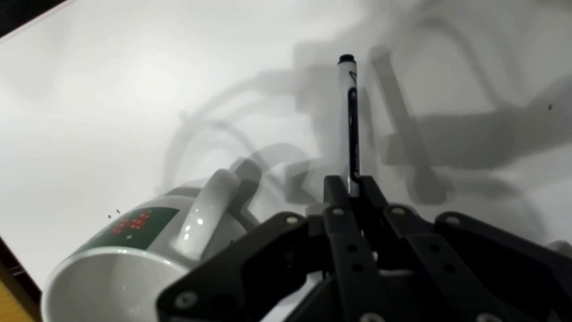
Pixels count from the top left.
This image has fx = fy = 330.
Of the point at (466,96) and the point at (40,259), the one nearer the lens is the point at (466,96).
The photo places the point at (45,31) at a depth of 0.22 m.
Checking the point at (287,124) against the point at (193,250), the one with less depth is the point at (193,250).
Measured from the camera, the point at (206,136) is 0.23 m away.
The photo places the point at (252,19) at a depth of 0.20 m.
